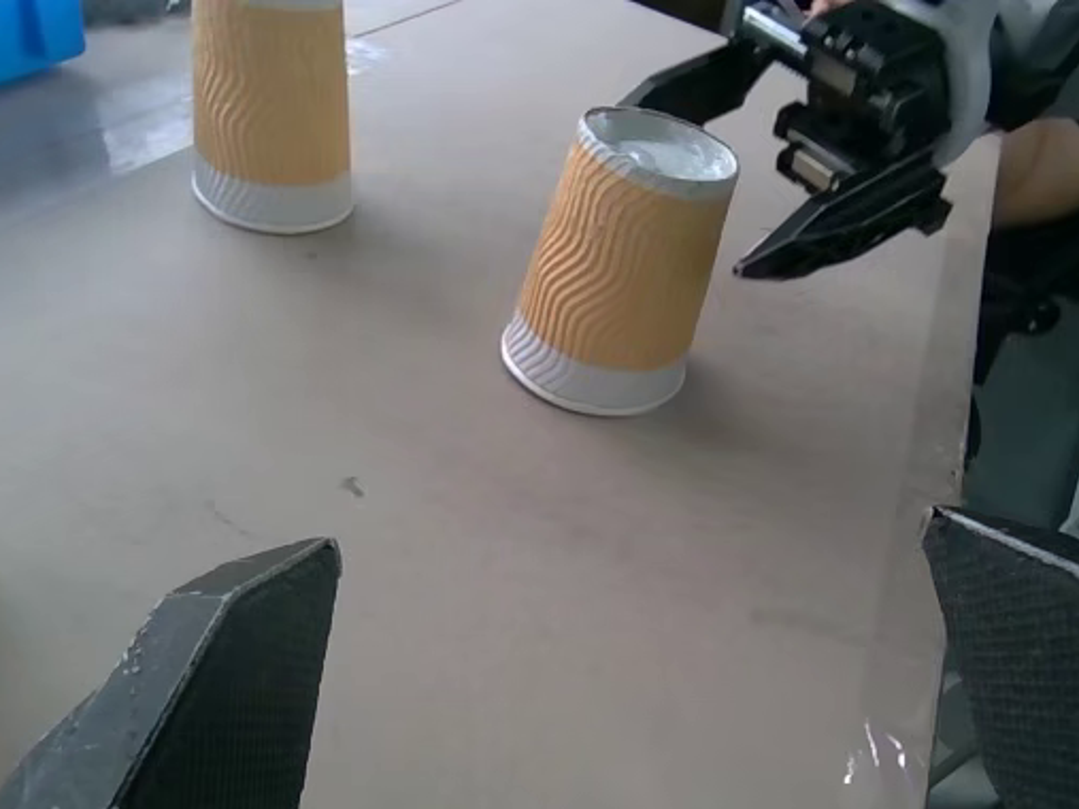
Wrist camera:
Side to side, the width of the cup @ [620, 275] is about 5.7 cm.
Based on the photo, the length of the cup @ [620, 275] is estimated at 9.9 cm.
